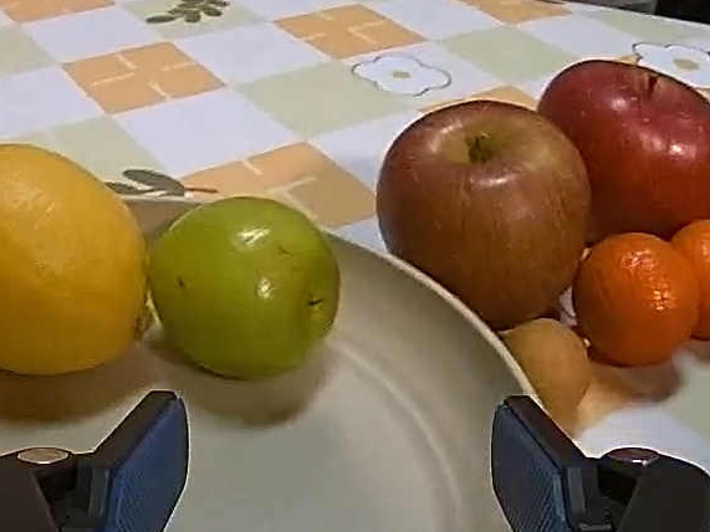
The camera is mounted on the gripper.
If the camera turned away from the lemon by mistake, from which edge of the view would the lemon leave, left or right?
left
If something struck the lemon on its right as seen in the photo, would the lemon move toward the edge or the middle of the frame?
the edge
Someone sharing the camera's viewpoint is told to glance toward the green fruit at [245, 270]. With 12 o'clock straight ahead, should they glance nearer 3 o'clock or 9 o'clock?
9 o'clock
